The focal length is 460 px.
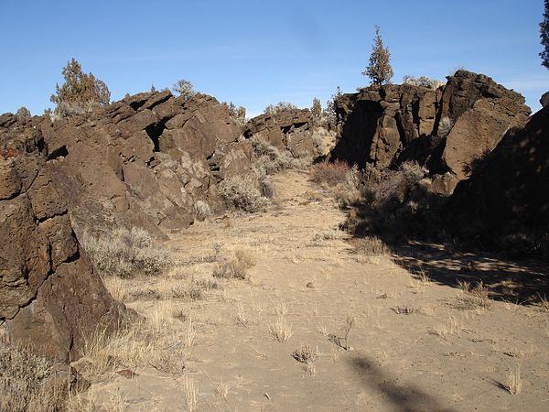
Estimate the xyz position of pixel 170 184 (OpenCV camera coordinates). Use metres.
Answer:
(-4.05, -0.84, 18.12)

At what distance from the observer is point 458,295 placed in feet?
28.0

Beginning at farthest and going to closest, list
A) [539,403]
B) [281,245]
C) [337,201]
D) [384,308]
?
[337,201]
[281,245]
[384,308]
[539,403]

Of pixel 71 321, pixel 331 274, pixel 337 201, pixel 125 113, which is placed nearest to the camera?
pixel 71 321

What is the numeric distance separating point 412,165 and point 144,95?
11728mm

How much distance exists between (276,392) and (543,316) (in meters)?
4.73

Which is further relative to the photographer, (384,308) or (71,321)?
(384,308)

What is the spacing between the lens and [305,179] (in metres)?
31.4

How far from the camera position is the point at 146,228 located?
1495cm

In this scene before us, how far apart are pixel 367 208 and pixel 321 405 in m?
15.8

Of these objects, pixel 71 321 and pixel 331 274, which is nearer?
pixel 71 321

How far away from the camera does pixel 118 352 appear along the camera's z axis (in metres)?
5.32

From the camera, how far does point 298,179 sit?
31.1 m

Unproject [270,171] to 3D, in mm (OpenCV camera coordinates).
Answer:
(-277, -2312, 31297)

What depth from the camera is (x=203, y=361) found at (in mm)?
5637

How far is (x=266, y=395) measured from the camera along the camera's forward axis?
4.68 metres

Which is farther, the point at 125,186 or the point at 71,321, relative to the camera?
the point at 125,186

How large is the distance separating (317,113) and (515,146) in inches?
1981

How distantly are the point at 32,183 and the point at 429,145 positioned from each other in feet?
59.9

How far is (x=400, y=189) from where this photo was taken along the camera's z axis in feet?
62.7

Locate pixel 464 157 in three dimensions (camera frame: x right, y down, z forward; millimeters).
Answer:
(7021, -1810, 17172)

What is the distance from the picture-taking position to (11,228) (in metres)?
4.78

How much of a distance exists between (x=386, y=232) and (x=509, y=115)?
7677mm
